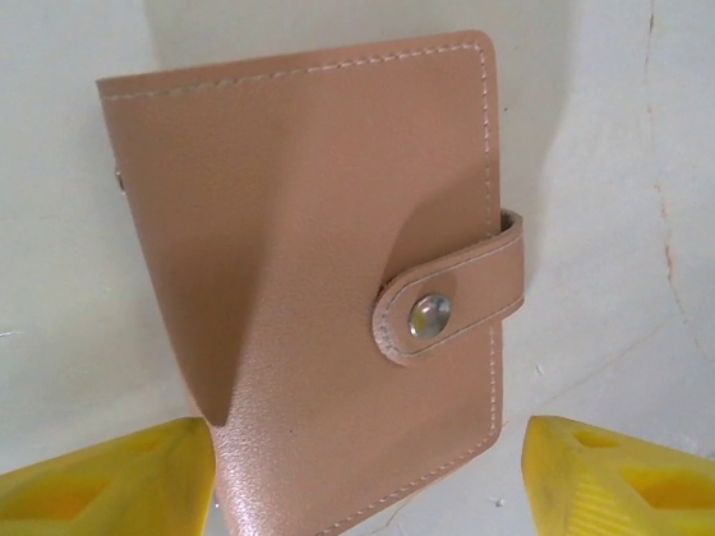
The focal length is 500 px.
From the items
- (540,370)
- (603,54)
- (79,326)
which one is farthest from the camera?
(540,370)

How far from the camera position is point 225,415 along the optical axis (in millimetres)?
94

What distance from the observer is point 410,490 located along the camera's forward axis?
0.405 ft

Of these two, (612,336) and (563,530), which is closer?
(563,530)

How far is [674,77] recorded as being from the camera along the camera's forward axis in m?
0.141

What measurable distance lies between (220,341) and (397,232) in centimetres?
3.9

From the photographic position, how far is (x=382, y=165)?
9.2cm

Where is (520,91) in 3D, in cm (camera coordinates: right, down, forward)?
(4.0, -4.4, 12.2)

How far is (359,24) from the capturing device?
0.101 m

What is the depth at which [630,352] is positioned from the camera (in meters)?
0.172

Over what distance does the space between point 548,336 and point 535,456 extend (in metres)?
0.071

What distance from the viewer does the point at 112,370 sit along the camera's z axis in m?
0.104

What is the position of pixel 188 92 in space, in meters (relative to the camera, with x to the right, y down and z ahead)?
(-0.025, -0.026, 0.075)

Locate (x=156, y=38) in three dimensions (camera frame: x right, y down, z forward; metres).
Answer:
(-0.036, -0.041, 0.088)

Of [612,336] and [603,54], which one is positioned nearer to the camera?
[603,54]

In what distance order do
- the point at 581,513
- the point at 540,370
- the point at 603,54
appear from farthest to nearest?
1. the point at 540,370
2. the point at 603,54
3. the point at 581,513

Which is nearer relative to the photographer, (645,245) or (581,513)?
(581,513)

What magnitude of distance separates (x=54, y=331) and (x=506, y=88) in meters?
0.112

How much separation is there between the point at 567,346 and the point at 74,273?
0.137 metres

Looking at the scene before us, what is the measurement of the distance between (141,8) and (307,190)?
4.3 centimetres

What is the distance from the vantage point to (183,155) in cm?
7.7

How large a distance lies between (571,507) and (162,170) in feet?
0.262

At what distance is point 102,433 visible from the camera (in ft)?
0.353
